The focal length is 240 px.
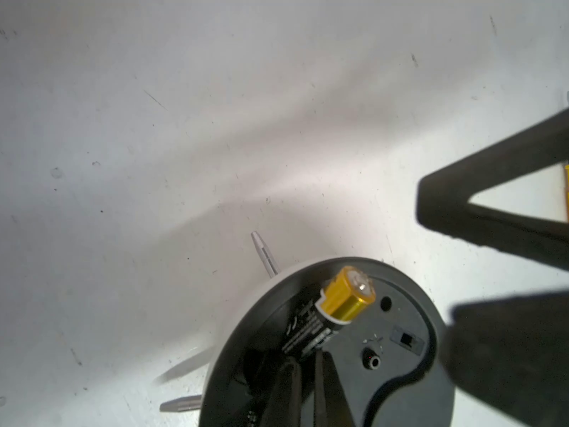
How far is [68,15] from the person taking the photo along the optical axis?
121 millimetres

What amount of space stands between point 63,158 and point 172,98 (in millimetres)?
59

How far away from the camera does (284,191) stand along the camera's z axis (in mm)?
149

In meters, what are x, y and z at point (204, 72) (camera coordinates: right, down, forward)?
(-0.045, -0.074, 0.139)

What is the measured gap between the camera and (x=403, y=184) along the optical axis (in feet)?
0.581

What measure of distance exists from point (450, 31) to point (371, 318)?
8.72 inches

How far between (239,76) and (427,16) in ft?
0.521

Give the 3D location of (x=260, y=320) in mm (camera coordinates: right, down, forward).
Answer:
(-10, 43, 100)

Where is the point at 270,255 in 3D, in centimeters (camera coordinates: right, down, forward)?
(-0.8, 2.5, 14.3)

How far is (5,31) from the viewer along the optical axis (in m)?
0.113

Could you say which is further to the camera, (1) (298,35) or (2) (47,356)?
(1) (298,35)

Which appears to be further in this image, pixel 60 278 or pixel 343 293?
pixel 60 278

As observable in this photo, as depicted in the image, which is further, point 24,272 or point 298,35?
point 298,35

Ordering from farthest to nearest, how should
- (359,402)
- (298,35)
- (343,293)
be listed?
(298,35), (359,402), (343,293)

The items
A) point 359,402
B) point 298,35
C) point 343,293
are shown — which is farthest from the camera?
point 298,35

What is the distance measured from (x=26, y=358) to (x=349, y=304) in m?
0.147

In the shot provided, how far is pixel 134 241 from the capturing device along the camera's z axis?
12.2 centimetres

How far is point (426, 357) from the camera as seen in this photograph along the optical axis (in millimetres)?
121

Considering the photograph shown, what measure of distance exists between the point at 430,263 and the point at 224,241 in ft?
0.505

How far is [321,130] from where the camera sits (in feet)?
0.522

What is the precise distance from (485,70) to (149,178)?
27.3cm

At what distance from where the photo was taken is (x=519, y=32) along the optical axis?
0.226 metres

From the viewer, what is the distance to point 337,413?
6.0 centimetres
